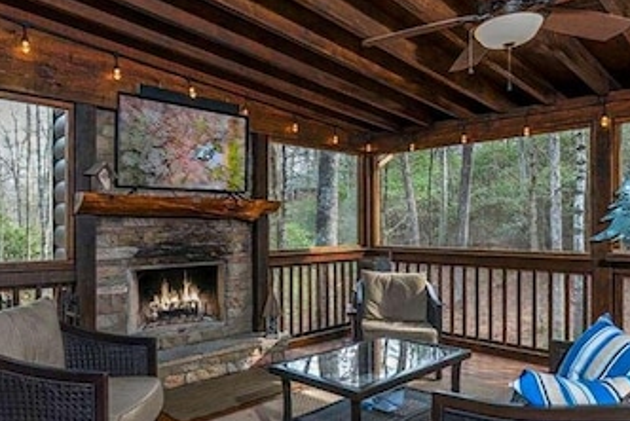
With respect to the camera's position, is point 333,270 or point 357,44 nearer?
point 357,44

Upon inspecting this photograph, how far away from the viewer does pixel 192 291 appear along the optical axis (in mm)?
4955

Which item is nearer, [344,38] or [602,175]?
[344,38]

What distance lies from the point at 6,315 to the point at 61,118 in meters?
1.99

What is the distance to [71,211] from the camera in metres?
3.98

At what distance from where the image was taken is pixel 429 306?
4627 millimetres

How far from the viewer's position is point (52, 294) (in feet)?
12.7

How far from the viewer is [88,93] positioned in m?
4.05

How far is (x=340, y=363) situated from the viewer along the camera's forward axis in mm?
3141

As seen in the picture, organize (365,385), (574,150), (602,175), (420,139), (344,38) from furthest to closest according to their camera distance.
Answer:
(574,150) > (420,139) > (602,175) > (344,38) > (365,385)

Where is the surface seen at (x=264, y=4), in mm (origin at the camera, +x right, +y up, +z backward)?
(-328, 1311, -3288)

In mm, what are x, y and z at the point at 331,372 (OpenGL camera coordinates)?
(86, -932, -2931)

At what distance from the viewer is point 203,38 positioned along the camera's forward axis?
394cm

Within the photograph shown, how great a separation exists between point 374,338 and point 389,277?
103cm

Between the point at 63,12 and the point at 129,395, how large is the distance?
8.71 ft

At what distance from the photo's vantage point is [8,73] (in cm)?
360

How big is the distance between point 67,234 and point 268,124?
7.67 feet

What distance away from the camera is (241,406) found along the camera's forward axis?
3763 mm

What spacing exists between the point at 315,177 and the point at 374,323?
2.73 meters

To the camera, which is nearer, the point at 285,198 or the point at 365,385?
the point at 365,385

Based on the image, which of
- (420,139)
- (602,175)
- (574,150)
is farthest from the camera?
(574,150)

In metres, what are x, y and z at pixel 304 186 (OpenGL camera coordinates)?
(-0.15, 0.30, -6.65)

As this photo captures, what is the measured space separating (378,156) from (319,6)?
374 centimetres
